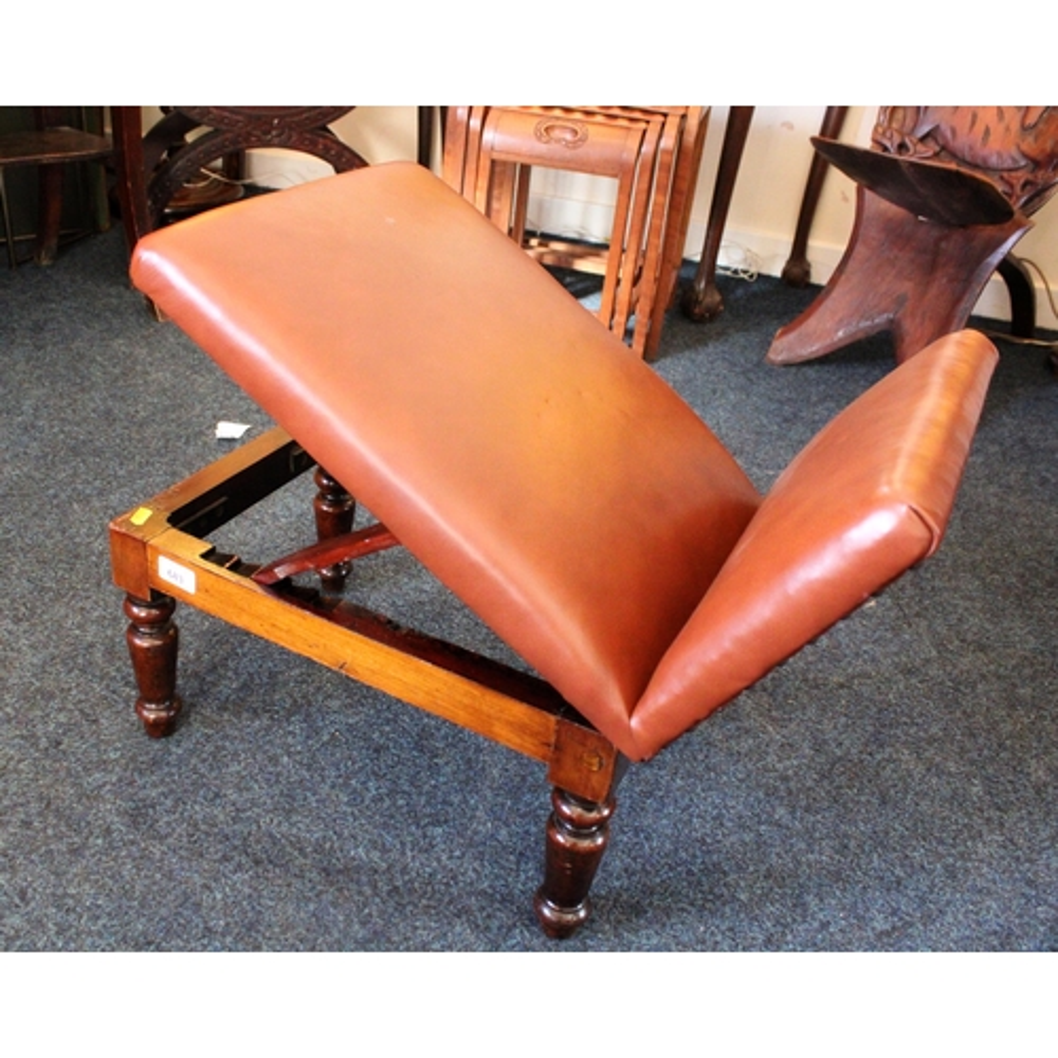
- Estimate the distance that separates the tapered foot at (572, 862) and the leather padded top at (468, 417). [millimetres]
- Straight line: 384 mm.
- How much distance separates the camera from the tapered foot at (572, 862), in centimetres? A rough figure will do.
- The camera is 131 cm from the tapered foot at (572, 862).
